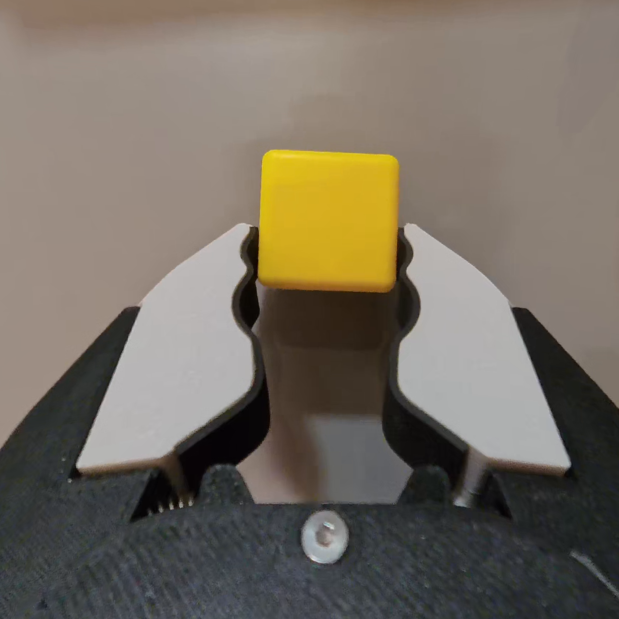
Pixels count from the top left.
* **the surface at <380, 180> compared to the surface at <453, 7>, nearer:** The surface at <380, 180>
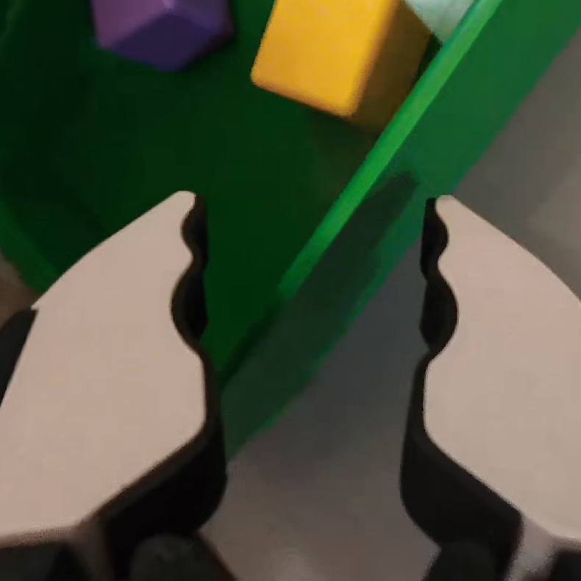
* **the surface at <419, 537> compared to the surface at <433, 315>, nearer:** The surface at <433, 315>
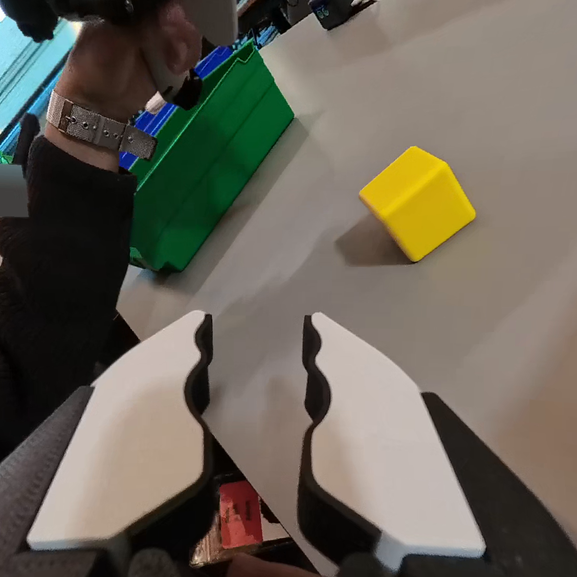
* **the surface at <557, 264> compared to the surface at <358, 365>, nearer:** The surface at <358, 365>
